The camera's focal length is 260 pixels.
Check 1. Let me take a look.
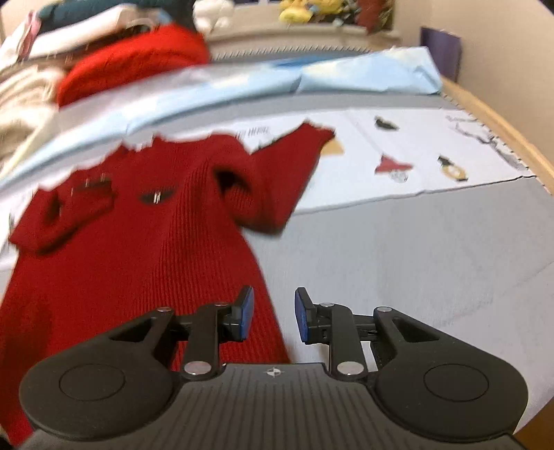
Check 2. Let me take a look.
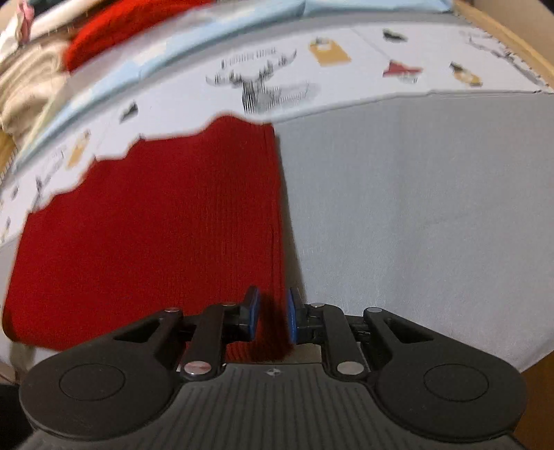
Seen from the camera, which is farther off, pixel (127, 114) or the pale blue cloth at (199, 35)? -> That would be the pale blue cloth at (199, 35).
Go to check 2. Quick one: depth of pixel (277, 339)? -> Roughly 0.149 m.
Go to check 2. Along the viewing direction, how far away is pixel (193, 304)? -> That's 0.183 m.
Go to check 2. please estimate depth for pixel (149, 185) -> That's 0.259 m.
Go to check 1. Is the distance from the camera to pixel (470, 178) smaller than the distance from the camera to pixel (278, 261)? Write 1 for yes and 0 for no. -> 0
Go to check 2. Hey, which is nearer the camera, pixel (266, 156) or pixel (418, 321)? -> Pixel (418, 321), I think.
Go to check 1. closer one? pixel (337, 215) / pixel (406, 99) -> That's pixel (337, 215).
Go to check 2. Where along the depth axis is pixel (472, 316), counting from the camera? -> 0.174 m or so.
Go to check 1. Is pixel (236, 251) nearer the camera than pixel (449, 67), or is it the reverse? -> Pixel (236, 251), by the look of it.
